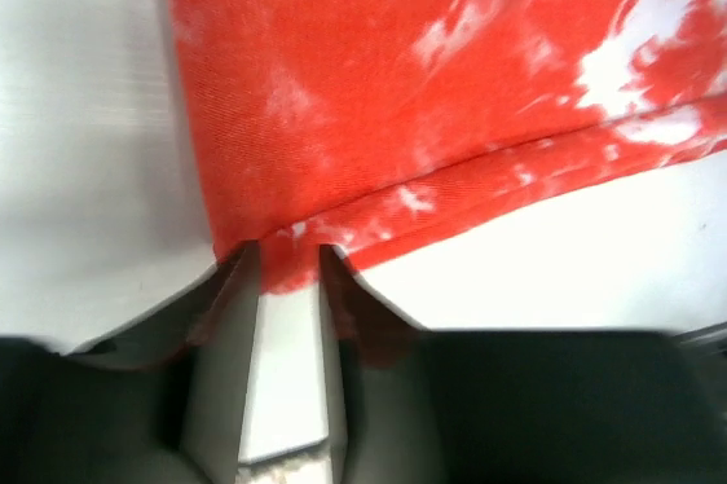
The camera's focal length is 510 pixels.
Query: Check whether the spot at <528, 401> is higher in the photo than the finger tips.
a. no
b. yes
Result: a
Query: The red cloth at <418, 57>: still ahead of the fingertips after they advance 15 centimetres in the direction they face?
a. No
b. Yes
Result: a
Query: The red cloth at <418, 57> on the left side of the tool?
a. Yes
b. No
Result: b
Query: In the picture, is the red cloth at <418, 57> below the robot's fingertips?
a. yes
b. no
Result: b
